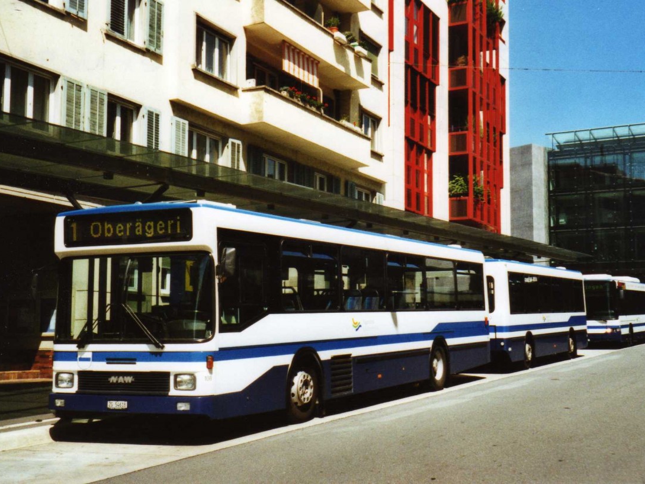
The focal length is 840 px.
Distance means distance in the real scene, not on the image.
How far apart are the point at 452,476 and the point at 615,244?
60.6 metres

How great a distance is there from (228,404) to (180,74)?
40.2 ft

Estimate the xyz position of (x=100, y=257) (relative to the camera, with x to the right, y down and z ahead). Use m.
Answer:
(-2.59, 0.18, 9.87)

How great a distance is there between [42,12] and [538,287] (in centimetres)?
1387

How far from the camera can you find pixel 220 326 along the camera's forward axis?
951 centimetres

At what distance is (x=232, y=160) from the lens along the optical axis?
22272 millimetres

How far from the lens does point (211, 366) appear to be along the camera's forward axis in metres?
9.32

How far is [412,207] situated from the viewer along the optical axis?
111 feet

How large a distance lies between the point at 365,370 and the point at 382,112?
19.8 meters

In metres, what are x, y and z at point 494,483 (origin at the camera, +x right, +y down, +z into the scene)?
(1.41, 1.99, 6.96)

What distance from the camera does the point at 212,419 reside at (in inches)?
368

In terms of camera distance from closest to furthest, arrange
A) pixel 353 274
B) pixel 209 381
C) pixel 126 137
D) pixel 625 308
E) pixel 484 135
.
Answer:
pixel 209 381 < pixel 353 274 < pixel 126 137 < pixel 625 308 < pixel 484 135

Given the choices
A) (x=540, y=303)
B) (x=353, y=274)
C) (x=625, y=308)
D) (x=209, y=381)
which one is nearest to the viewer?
(x=209, y=381)

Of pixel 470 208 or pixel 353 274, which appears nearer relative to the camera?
pixel 353 274

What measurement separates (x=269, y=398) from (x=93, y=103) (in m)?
9.73

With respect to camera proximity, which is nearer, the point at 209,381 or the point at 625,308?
the point at 209,381

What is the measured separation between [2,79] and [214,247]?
28.2 feet

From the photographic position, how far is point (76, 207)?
1164 cm

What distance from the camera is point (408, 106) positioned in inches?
1338

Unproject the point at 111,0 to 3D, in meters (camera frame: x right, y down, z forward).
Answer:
(-4.63, -5.29, 18.51)

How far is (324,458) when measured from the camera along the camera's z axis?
8.32 m

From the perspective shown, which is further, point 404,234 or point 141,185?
point 404,234

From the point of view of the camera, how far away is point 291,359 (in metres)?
11.0
